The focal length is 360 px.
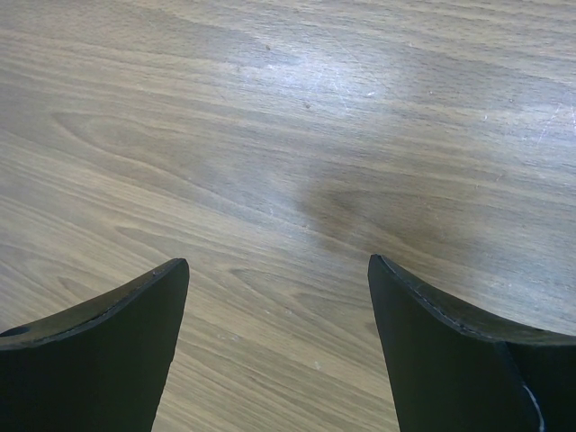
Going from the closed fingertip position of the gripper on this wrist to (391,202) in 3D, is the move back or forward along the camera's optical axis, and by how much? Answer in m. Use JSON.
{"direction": "forward", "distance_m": 0.032}

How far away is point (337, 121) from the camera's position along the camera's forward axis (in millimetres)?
182

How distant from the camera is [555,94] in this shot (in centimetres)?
14.5

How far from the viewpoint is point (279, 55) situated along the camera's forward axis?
18.5cm

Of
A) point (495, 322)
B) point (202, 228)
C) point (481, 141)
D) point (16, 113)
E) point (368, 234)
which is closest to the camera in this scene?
point (495, 322)

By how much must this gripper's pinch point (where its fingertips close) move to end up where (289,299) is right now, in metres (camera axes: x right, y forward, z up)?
(0.005, 0.069, -0.030)

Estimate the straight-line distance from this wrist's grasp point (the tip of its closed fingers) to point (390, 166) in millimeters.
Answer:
77

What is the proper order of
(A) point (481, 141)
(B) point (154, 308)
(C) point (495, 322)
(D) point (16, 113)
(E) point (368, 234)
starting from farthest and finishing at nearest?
1. (D) point (16, 113)
2. (E) point (368, 234)
3. (A) point (481, 141)
4. (B) point (154, 308)
5. (C) point (495, 322)

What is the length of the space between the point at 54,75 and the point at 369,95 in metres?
0.22

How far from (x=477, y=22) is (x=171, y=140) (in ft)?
0.57

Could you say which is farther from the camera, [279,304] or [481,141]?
[279,304]

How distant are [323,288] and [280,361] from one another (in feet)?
0.21

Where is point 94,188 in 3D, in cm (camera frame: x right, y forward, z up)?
(-14.5, 26.1, 2.2)

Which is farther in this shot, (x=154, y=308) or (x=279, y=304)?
(x=279, y=304)

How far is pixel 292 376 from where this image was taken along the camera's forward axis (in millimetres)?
230

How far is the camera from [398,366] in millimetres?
111

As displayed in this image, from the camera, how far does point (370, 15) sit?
165 millimetres

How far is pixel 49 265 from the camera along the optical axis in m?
0.30

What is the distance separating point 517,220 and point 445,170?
0.128ft

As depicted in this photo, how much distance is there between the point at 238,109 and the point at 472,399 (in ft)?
0.58

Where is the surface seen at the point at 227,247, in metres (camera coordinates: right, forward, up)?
(-0.040, 0.227, -0.018)

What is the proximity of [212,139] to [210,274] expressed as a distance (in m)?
0.09

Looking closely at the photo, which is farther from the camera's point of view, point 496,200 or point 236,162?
point 236,162

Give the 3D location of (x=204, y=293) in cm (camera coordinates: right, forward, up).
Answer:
(-5.8, 24.3, -5.1)

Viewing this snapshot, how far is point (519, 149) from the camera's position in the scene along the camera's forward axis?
154 mm

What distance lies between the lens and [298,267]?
21.0 centimetres

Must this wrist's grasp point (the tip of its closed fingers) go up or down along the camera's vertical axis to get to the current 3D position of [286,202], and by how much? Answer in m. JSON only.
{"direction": "up", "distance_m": 0.029}
